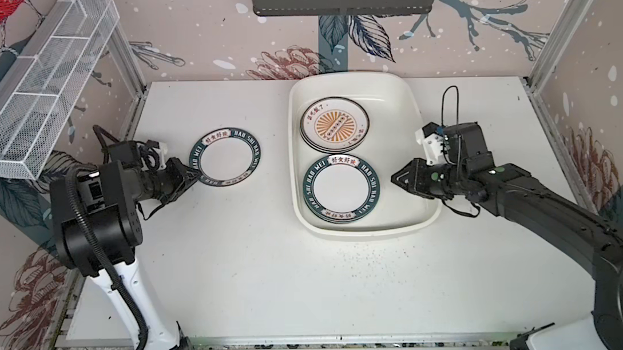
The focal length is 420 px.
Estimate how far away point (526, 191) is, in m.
0.597
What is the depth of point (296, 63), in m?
1.233
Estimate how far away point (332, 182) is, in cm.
99.6
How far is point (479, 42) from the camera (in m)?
1.181
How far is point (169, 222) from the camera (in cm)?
96.0
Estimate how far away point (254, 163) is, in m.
1.044
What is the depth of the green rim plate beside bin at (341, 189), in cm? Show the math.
Opposite edges: (314, 162), (368, 216)
Actual size ≈ 18.6 cm
Size in the image = √((368 - 314)² + (216 - 162)²) = 76 px
Depth = focal length · actual size / size in the image = 420 · 18.6 / 76 = 102.8 cm
